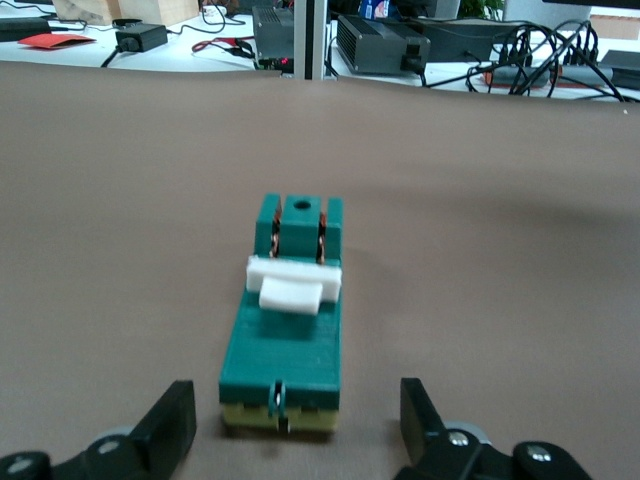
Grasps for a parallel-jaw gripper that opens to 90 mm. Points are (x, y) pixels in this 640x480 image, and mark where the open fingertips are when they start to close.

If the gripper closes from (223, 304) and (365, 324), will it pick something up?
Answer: Yes

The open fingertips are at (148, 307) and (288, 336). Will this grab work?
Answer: No

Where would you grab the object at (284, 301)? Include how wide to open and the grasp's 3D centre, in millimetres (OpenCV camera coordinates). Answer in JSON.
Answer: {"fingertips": [[205, 357], [367, 367]], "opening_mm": 64, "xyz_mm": [-14, 46, 152]}

